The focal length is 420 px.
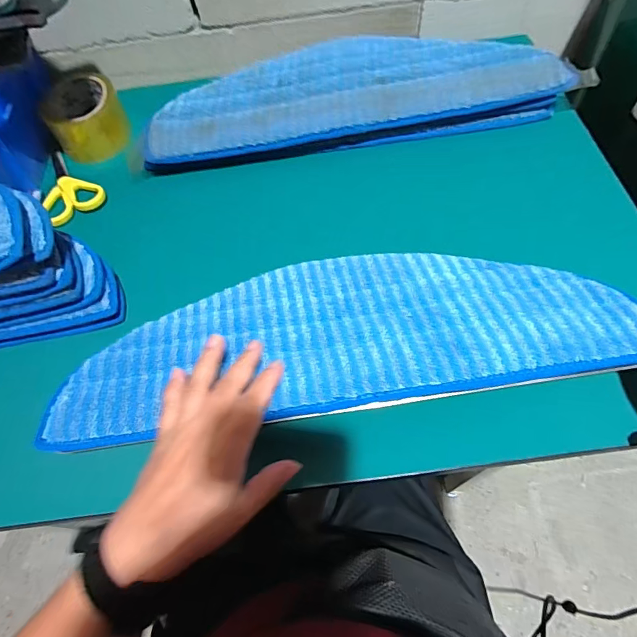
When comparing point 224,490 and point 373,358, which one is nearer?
point 224,490

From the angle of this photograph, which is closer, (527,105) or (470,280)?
(470,280)

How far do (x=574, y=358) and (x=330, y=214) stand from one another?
1.529 feet

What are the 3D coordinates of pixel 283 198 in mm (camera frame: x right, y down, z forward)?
(-56, -189, 689)

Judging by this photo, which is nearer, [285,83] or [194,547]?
[194,547]

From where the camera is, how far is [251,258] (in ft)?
2.259

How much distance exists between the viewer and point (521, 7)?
24.96 inches

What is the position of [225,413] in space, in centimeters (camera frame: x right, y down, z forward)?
(-6.3, 6.5, 27.8)

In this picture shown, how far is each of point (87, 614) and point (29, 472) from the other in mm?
756

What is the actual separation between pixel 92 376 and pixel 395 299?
10.98 inches

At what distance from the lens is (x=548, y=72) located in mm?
527

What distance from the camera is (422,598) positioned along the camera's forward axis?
0.345 m

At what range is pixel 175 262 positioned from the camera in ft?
2.008

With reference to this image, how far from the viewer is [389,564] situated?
1.227 feet

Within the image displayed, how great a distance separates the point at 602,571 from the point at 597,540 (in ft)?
0.204

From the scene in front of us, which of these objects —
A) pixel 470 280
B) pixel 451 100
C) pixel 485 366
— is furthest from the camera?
pixel 451 100

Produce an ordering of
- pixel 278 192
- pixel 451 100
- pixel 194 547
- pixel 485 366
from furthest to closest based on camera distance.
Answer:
pixel 278 192 > pixel 451 100 > pixel 485 366 > pixel 194 547

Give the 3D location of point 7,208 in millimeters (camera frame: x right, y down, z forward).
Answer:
(-260, -90, 355)

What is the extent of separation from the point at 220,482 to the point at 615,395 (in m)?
0.346

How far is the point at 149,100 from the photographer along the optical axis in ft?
2.041

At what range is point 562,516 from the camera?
0.984m

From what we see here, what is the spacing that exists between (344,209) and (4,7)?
465 mm

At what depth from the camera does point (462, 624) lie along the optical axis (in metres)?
0.334
